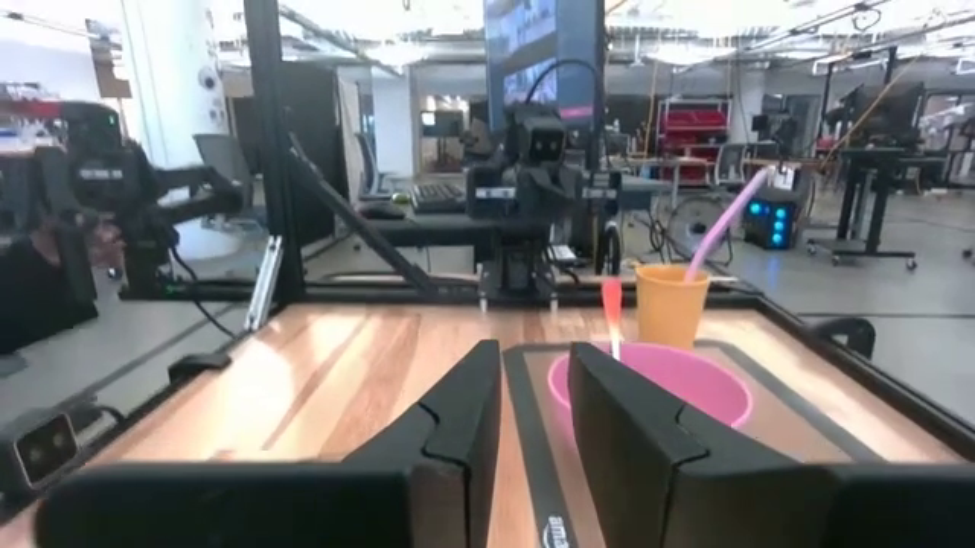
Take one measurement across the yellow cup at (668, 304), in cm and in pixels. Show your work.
True span ≈ 6.9 cm
Opposite edges: (637, 299), (701, 310)
Span in the image = sqrt((701 - 637)^2 + (310 - 299)^2) = 65 px
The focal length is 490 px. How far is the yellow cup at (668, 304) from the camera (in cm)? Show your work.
Depth = focal length * true span / span in the image = 490 * 6.9 / 65 = 52.0 cm
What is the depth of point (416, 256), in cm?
112.1
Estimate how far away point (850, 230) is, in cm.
461.3
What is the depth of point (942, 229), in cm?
528.6
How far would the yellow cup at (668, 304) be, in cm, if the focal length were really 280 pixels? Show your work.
Depth = focal length * true span / span in the image = 280 * 6.9 / 65 = 29.7 cm
